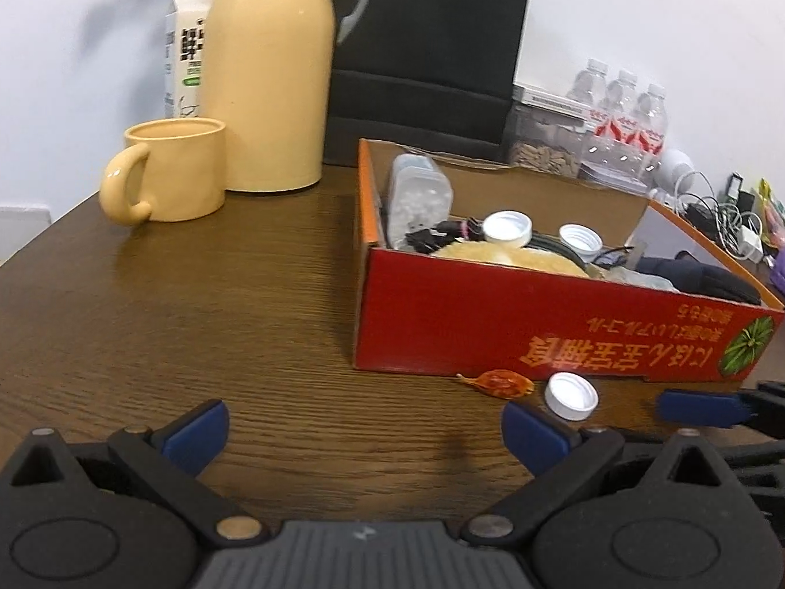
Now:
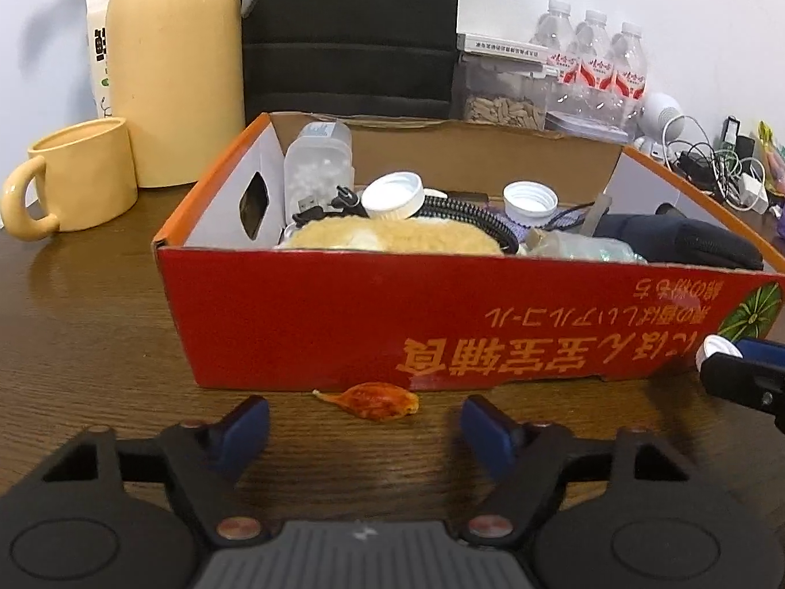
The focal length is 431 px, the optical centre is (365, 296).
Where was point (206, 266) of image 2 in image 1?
[410, 267]
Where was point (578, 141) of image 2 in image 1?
[616, 193]
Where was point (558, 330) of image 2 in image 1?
[627, 337]
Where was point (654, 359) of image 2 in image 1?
[681, 366]
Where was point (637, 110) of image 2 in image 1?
[654, 164]
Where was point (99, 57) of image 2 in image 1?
[183, 57]
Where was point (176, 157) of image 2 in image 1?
[265, 166]
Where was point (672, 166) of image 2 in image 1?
[681, 216]
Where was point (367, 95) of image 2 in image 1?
[428, 130]
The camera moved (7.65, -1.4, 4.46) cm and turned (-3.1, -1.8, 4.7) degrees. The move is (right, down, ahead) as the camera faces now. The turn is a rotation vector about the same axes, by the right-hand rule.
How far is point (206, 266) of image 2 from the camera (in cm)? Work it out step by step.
In image 1: (410, 267)
Lens distortion: too large to triangulate
Depth by eye ~ 13.6 cm
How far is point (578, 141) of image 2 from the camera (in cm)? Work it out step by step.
In image 1: (616, 193)
Lens distortion: too large to triangulate
Depth by eye ~ 33.2 cm
